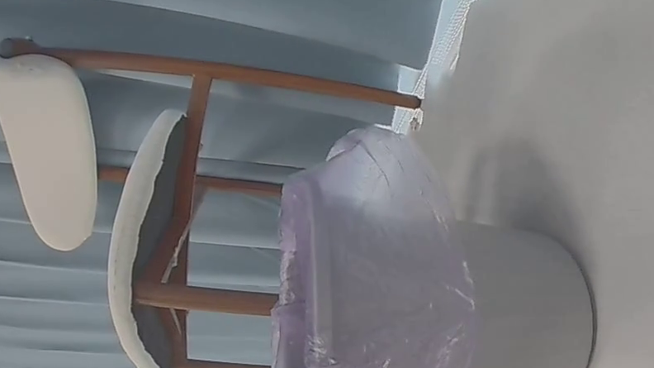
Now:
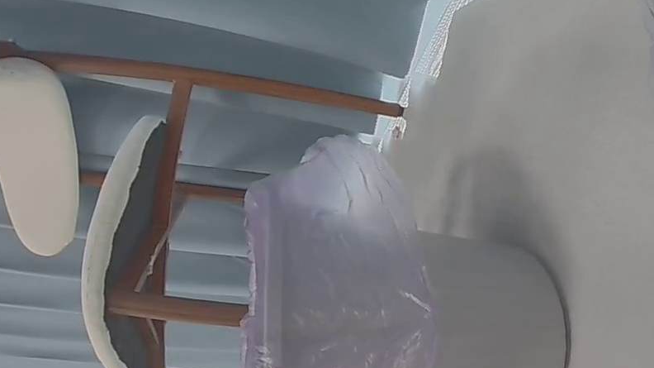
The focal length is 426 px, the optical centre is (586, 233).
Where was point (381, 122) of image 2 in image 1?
[399, 114]
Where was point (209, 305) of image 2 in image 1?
[236, 295]
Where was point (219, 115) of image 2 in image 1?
[238, 108]
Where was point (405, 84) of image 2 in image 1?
[422, 76]
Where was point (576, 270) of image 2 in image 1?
[601, 257]
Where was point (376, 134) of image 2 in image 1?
[394, 125]
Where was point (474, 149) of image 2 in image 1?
[495, 139]
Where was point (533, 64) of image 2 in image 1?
[554, 56]
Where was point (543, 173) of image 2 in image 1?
[566, 162]
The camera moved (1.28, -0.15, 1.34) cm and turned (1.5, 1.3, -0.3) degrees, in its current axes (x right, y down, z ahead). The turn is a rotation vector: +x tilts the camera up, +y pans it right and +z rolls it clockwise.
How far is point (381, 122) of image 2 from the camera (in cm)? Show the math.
Match in image 1: (399, 114)
Lens distortion: too large to triangulate
Depth by eye ~ 78.1 cm
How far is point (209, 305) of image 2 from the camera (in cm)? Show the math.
Match in image 1: (236, 295)
Lens distortion: too large to triangulate
Depth by eye ~ 40.2 cm
